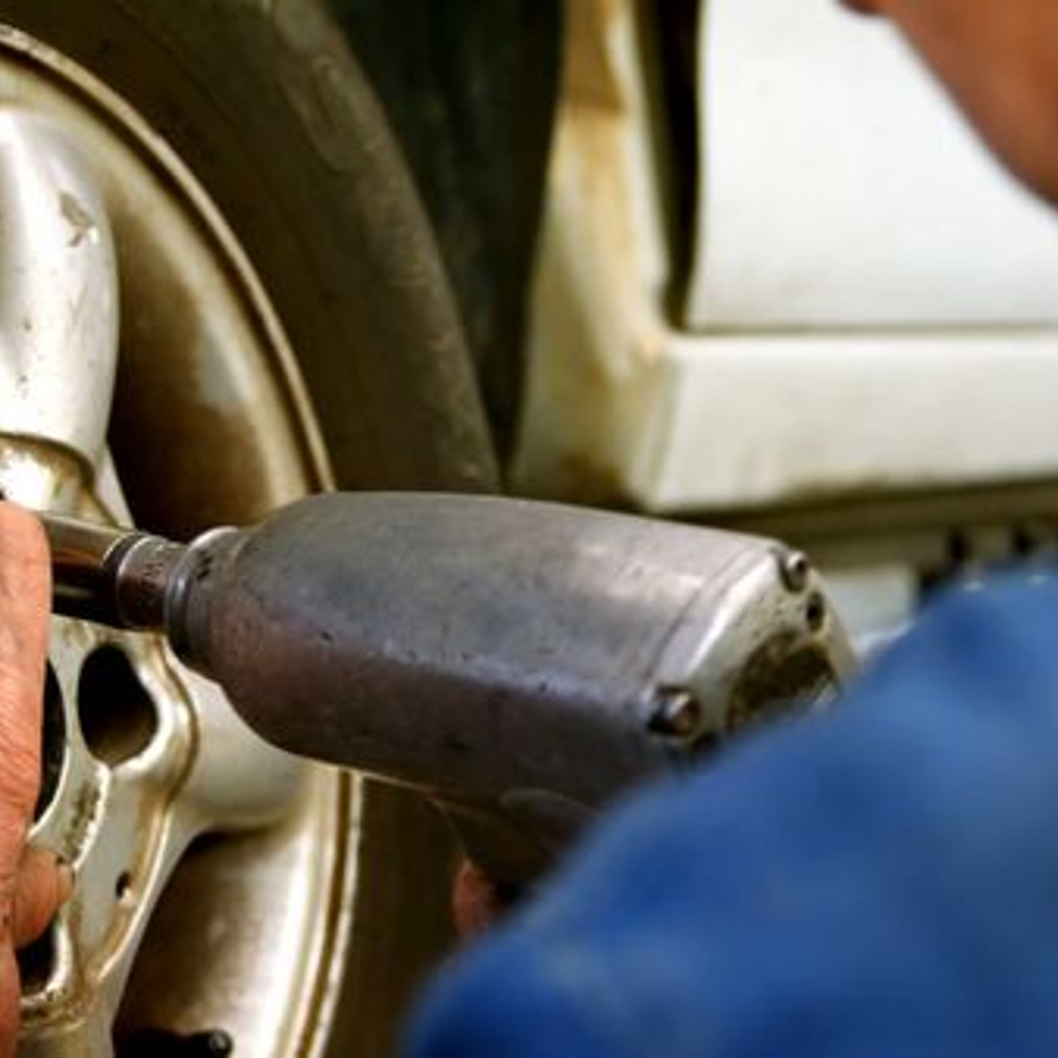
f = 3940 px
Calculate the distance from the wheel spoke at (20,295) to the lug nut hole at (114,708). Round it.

Roughly 16 cm.

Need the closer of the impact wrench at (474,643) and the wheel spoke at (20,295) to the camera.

The impact wrench is nearer the lens.

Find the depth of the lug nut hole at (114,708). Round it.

The lug nut hole at (114,708) sits about 135 cm away.

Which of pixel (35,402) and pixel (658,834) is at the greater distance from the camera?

pixel (35,402)

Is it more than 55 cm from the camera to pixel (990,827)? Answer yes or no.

Yes

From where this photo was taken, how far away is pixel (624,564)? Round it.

108 cm, roughly.

